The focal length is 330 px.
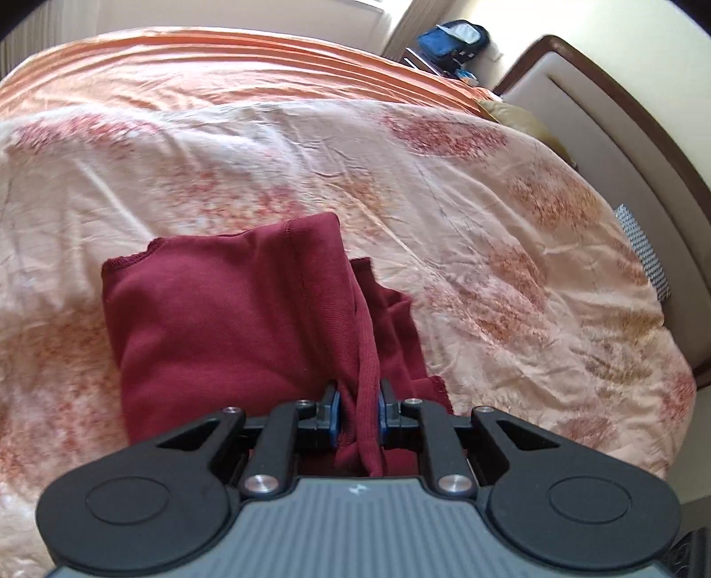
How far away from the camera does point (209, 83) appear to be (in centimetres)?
55.0

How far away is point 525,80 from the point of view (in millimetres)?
1258

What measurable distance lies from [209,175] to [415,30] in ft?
7.82

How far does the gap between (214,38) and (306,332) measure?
3.327 feet

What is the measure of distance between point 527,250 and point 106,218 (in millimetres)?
532

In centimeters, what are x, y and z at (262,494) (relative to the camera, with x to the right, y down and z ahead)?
(-2.0, 3.8, 5.9)

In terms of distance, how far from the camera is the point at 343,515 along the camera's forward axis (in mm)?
53

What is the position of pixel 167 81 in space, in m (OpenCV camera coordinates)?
(-0.414, -0.485, 0.512)

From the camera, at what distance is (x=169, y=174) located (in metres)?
0.26

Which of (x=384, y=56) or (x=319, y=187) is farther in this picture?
(x=384, y=56)

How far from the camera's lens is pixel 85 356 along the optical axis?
0.17m

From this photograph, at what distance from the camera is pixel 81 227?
202mm

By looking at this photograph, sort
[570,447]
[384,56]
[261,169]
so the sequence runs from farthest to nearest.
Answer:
[384,56]
[261,169]
[570,447]

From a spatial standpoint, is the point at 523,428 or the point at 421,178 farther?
the point at 421,178

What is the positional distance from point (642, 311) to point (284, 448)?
72.6 cm

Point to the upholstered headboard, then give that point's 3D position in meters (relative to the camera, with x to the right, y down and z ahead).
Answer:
[622, 147], at (1.110, -0.675, 0.976)

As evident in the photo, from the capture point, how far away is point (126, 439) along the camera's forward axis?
167mm

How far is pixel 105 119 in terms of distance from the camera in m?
0.24
